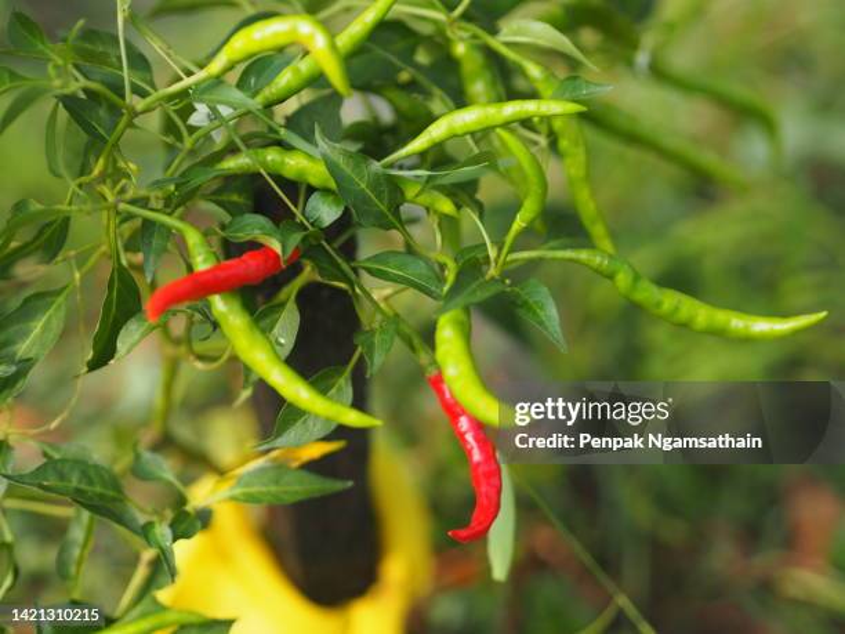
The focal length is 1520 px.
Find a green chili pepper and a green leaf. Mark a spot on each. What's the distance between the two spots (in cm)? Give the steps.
Green chili pepper: pixel (674, 299), depth ≈ 47.2 cm
Green leaf: pixel (280, 485), depth ≈ 52.2 cm
Offset across the image ≈ 14.2 cm
Depth offset = 52.2 - 47.2 = 5.0 cm
Distance = √(offset across the image² + depth offset²) = √(14.2² + 5.0²) = 15.1 cm
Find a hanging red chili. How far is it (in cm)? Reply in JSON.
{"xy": [477, 463], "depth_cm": 46.2}
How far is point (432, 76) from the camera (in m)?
0.535
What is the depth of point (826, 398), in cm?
57.6
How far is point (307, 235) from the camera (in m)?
0.466
